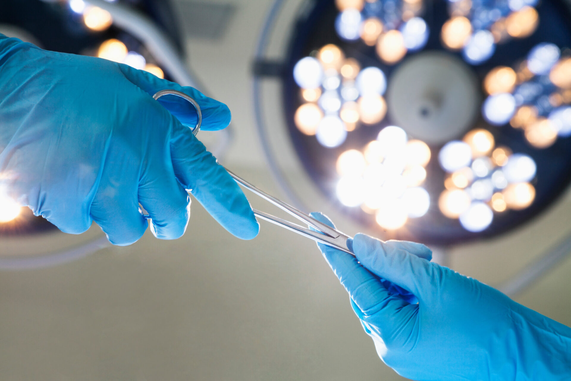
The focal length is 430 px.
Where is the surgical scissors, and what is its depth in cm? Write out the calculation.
Pixel: (309, 233)
Edge pixels: (155, 95), (352, 252)
Size in pixels = √((352 - 155)² + (252 - 95)²) = 252 px
Real size ≈ 14.0 cm
Depth = focal length × real size / size in pixels = 430 × 14.0 / 252 = 23.9 cm
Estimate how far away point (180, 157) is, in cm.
23.8
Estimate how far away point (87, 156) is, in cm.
21.4
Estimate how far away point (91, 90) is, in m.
0.220
